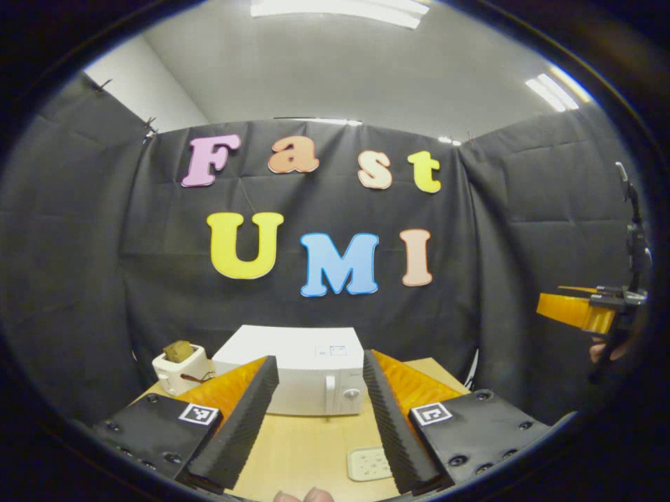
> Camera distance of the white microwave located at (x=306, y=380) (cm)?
49.5 centimeters
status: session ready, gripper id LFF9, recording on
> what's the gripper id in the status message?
LFF9
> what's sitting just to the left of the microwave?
a white toaster with bread
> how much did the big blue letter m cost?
i can't tell what it cost from a photo.
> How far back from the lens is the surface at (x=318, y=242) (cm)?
102.1 centimeters
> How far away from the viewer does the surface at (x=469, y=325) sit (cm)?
106.9 centimeters
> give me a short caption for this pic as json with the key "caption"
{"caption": "a gripper's view of a tabletop with kitchen appliances in front of a black curtain with colorful letters"}
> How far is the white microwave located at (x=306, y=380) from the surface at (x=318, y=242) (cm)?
68.2 centimeters
